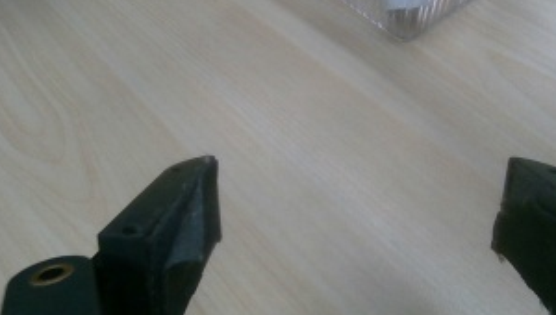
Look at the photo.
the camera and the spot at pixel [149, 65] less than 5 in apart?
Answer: no
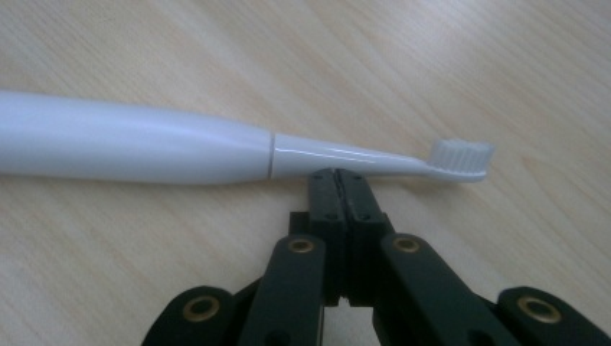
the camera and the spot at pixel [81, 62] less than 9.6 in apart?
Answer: yes
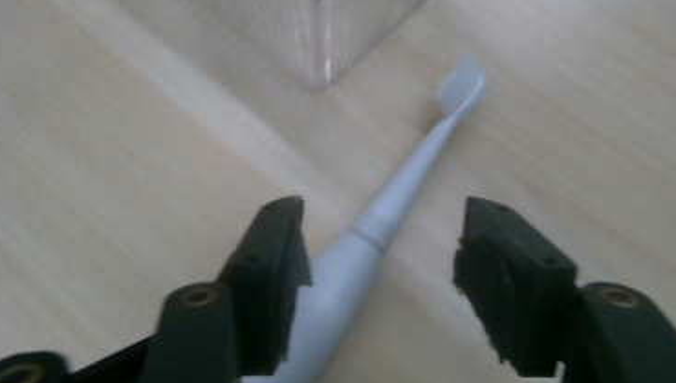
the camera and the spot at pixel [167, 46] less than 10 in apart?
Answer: yes
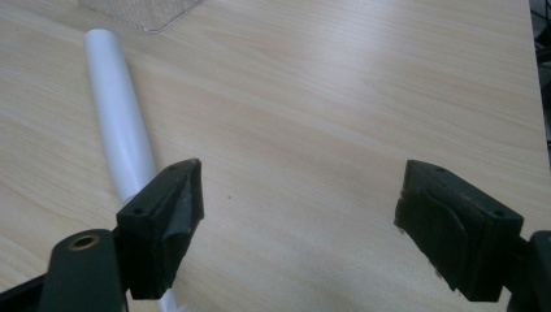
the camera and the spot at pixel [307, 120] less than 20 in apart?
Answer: yes
